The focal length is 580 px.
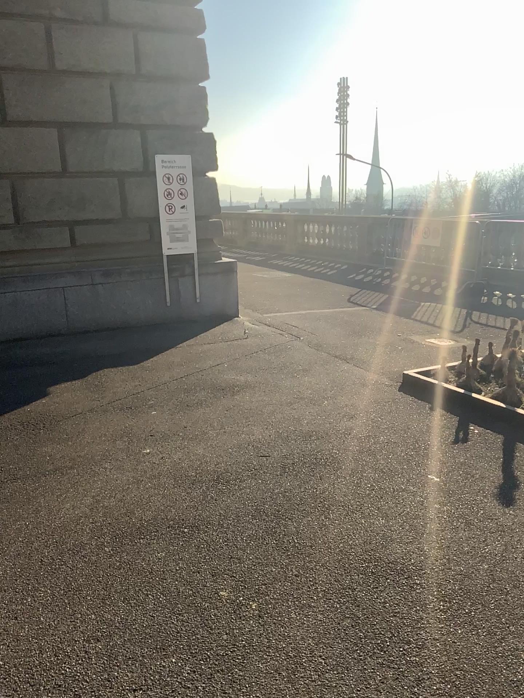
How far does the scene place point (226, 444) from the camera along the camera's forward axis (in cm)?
366

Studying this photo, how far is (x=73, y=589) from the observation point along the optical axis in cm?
229

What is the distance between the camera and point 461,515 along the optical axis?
2.80 m

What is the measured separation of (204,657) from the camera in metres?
1.94

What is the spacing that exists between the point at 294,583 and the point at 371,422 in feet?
6.27

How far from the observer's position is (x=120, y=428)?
3.89 m

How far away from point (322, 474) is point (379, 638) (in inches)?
50.0

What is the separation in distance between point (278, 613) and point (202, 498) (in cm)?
95

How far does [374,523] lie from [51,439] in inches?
83.9

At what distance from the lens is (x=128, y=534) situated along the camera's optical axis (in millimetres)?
2664

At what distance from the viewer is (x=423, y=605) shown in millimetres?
2162

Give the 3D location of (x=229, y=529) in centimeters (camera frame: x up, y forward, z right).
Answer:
(-88, 271, -15)

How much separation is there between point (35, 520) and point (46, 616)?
0.74 metres

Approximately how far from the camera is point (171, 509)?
9.45 ft

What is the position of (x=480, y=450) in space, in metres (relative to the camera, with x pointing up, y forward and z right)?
(-0.67, 3.56, 1.35)

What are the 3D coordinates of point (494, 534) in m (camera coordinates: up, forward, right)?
(-0.87, 2.62, 1.05)

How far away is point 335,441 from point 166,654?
6.50 feet

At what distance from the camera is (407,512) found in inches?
111
